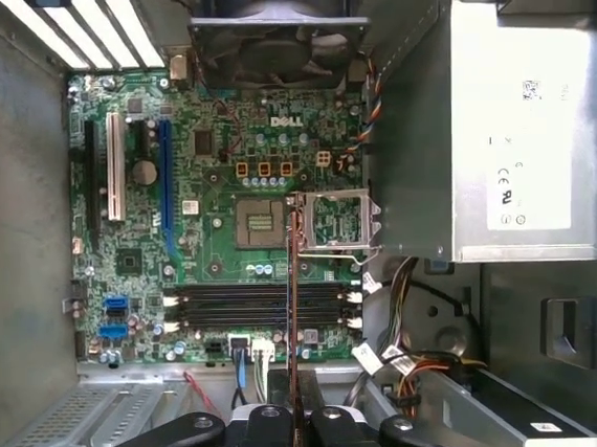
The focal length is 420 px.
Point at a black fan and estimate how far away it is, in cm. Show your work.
Position in the image: (279, 46)
Endpoints: (195, 43), (358, 45)
Span in the image = √((358 - 195)² + (45 - 43)²) = 163 px
Actual span ≈ 9.0 cm
Depth = focal length · actual span / span in the image = 420 · 9.0 / 163 = 23.2 cm
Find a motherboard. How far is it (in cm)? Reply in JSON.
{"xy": [189, 173], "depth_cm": 34.5}
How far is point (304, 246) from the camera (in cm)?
34.2
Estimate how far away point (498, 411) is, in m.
0.25
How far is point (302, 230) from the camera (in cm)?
34.1
